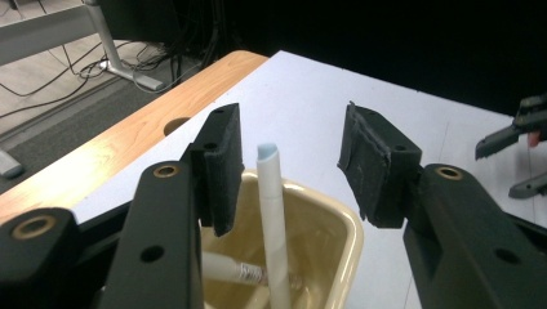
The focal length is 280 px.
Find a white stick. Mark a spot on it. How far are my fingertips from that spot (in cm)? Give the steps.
Where the fingertips would meet: pixel (285, 142), depth ~ 10.8 cm
White stick: pixel (270, 189), depth ~ 14.7 cm
Ahead = object depth - fingertip depth = 14.7 - 10.8 = 3.9 cm
Right of the fingertips ~ -0.6 cm
Down from the fingertips ~ 2.3 cm
Distance = sqrt(ahead**2 + right**2 + down**2) = sqrt(3.9**2 + (-0.6)**2 + 2.3**2) = 4.6 cm
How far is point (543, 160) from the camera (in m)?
0.336
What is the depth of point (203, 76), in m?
0.486
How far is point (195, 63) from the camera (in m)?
1.745
